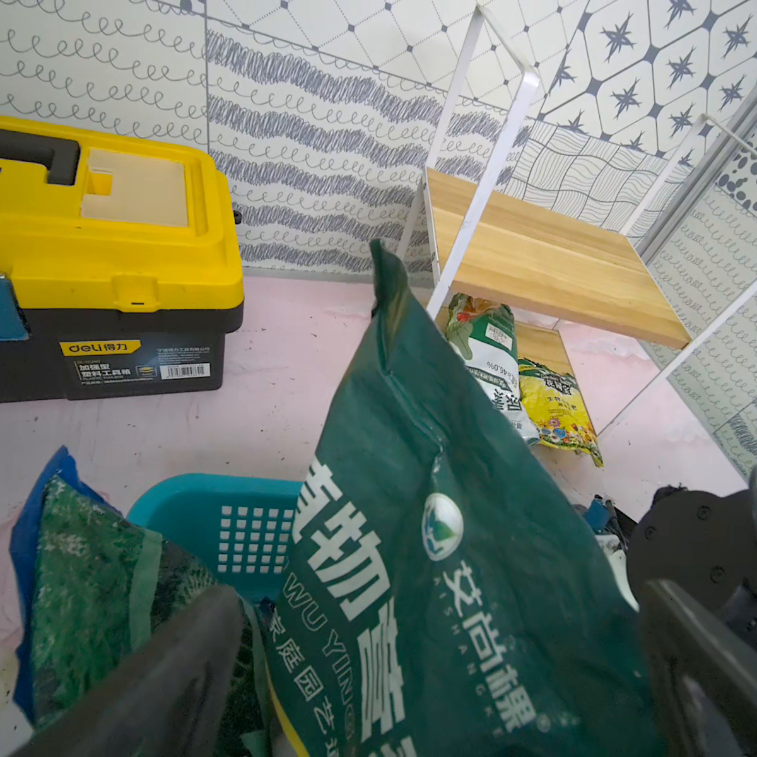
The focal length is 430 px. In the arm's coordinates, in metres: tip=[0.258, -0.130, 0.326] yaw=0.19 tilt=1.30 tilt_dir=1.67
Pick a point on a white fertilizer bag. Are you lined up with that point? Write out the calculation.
White fertilizer bag: pixel (486, 354)
Going straight down, the gripper lands at: (373, 688)
Error right in the picture ≈ 0.128 m
Error up in the picture ≈ 0.350 m
Picture right, in the arm's axes = (cos(yaw), sin(yaw)) = (cos(0.19), sin(0.19)) = (0.982, 0.189)
Picture up, in the arm's axes = (-sin(yaw), cos(yaw)) = (-0.189, 0.982)
Move = error right × picture right + error up × picture up = 0.128 × (0.982, 0.189) + 0.350 × (-0.189, 0.982) = (0.060, 0.368) m
Goal = tip + move = (0.258, -0.130) + (0.060, 0.368) = (0.318, 0.238) m
Length of the move = √(0.060² + 0.368²) = 0.373 m
Lined up (within 0.02 m)? 0.373 ≥ 0.02, so no
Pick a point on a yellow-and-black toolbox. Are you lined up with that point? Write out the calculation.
Yellow-and-black toolbox: pixel (37, 229)
Going straight down, the gripper lands at: (373, 688)
Error right in the picture ≈ -0.247 m
Error up in the picture ≈ 0.234 m
Picture right, in the arm's axes = (cos(yaw), sin(yaw)) = (cos(0.19), sin(0.19)) = (0.982, 0.189)
Picture up, in the arm's axes = (-sin(yaw), cos(yaw)) = (-0.189, 0.982)
Move = error right × picture right + error up × picture up = -0.247 × (0.982, 0.189) + 0.234 × (-0.189, 0.982) = (-0.287, 0.183) m
Goal = tip + move = (0.258, -0.130) + (-0.287, 0.183) = (-0.029, 0.053) m
Length of the move = √((-0.287)² + 0.183²) = 0.340 m
Lined up (within 0.02 m)? 0.340 ≥ 0.02, so no
